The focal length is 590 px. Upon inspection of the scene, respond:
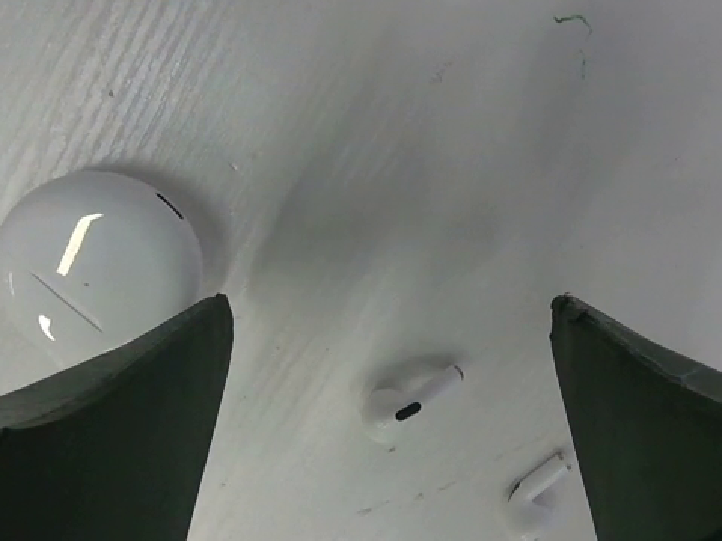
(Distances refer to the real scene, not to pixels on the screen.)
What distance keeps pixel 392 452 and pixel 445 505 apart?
28 mm

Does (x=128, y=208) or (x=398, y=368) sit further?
(x=398, y=368)

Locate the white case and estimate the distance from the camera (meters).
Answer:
(98,262), 0.162 meters

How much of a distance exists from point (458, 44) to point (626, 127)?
53mm

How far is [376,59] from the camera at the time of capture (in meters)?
0.149

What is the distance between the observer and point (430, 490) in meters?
0.195

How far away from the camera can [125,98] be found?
0.149 meters

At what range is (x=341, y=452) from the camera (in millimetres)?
188

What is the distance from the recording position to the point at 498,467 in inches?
7.63

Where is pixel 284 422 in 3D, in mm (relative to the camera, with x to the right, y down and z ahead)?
(-23, 46, 183)

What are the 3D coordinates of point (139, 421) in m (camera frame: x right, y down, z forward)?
(-0.036, 0.025, 0.099)

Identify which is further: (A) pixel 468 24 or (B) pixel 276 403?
(B) pixel 276 403

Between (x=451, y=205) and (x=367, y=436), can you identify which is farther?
(x=367, y=436)

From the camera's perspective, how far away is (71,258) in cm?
16.1

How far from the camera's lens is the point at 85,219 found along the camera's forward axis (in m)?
0.158

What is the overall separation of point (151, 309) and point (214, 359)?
0.037 meters

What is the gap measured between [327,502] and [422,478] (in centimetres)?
3.2

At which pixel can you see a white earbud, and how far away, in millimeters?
[412, 398], 172 millimeters

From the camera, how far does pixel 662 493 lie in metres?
0.088
